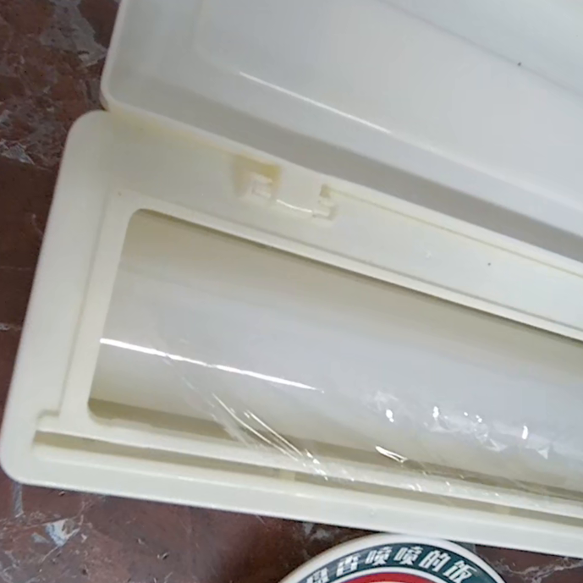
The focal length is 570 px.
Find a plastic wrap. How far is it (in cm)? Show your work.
Pixel: (259, 347)
Edges: (417, 488), (469, 308)
Apparent size = sqrt((469 - 417)^2 + (488 - 308)^2) = 187 px
Real size ≈ 5.7 cm
Depth = focal length * real size / apparent size = 570 * 5.7 / 187 = 17.4 cm
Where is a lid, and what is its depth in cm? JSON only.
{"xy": [332, 30], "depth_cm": 16.0}
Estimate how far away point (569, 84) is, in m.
0.184
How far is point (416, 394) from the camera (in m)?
0.180
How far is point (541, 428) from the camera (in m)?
0.201
